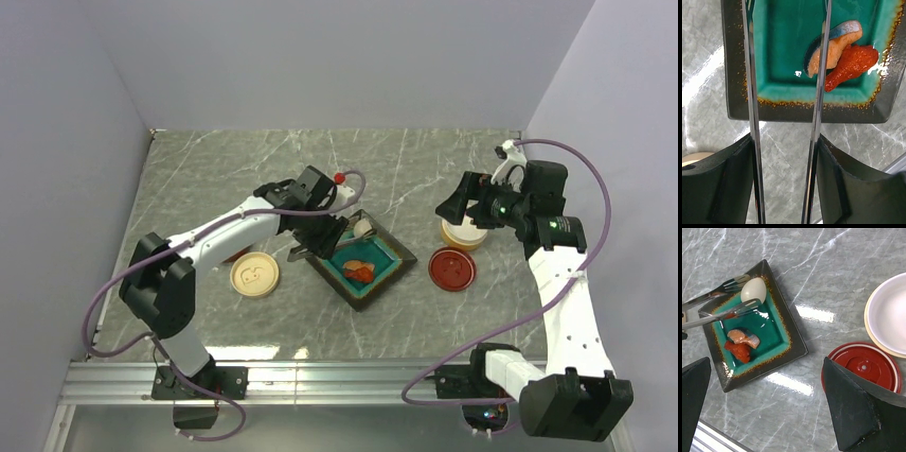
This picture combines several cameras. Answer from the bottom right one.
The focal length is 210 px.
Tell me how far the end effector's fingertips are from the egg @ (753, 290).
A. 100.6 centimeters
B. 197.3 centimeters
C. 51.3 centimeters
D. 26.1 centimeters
D.
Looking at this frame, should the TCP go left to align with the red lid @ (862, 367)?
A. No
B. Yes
A.
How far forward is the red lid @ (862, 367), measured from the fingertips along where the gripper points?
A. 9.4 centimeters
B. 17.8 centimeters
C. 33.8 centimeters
A.
